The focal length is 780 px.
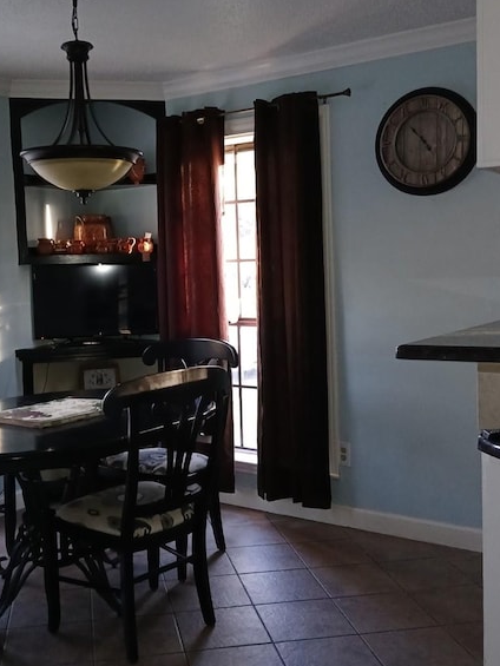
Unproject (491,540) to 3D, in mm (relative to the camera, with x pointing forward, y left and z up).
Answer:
(2123, -634, -545)

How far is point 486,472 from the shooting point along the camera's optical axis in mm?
2119

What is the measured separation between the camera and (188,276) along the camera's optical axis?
4.39 metres

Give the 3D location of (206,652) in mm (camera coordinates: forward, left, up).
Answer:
(2830, 155, -1132)

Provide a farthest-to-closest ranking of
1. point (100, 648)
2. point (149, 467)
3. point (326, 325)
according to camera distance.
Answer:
point (326, 325)
point (149, 467)
point (100, 648)

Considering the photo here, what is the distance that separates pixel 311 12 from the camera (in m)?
3.32

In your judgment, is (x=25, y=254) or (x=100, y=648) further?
(x=25, y=254)

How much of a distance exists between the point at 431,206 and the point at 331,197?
1.74 ft

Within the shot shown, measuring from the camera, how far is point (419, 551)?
3.80m

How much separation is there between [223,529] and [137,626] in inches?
44.1

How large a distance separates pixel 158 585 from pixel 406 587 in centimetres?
105

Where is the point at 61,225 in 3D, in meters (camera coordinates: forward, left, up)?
(4.66, 1.14, 0.65)

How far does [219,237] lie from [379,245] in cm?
90

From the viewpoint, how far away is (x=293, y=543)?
3.92m

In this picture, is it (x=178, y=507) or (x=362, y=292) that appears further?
(x=362, y=292)

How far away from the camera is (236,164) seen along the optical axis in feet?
14.7

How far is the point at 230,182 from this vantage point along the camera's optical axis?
450cm

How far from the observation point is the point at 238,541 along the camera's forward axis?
3952 mm

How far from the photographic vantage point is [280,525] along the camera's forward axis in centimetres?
420

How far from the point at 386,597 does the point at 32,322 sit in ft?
8.10

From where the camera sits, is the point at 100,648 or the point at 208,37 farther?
the point at 208,37

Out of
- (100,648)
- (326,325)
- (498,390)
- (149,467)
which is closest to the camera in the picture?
(498,390)

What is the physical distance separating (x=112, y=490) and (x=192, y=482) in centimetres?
31
